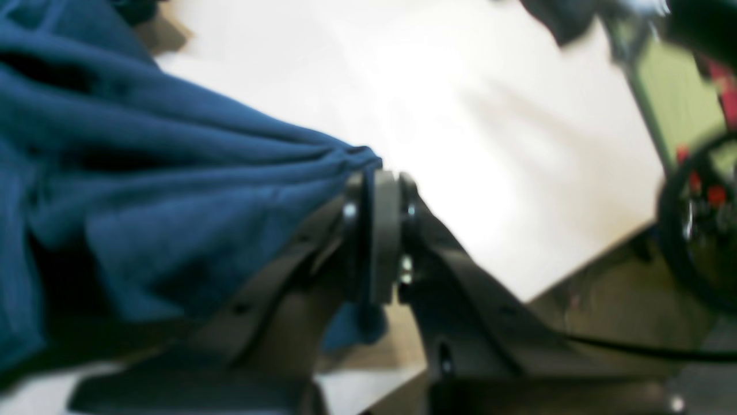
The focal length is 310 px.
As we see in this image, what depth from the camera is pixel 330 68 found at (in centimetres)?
22.0

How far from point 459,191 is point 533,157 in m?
0.084

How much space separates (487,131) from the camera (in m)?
0.255

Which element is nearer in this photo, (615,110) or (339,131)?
(339,131)

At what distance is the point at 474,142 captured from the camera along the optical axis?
248mm

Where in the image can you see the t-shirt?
[144,190]

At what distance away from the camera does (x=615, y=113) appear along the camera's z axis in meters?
0.316

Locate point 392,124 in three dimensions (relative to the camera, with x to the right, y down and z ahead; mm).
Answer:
(13, -62, 227)

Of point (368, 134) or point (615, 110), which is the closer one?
point (368, 134)

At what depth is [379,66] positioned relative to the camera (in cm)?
23.4

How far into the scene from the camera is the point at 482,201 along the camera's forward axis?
0.784ft

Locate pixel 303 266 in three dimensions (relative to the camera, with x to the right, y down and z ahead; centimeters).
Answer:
(-1.7, 1.3, 7.5)

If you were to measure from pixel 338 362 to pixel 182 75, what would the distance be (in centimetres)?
19.3

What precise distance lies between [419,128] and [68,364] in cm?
23.7

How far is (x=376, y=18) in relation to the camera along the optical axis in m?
0.243

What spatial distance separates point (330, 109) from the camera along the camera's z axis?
21.3 cm

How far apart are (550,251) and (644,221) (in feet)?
0.413
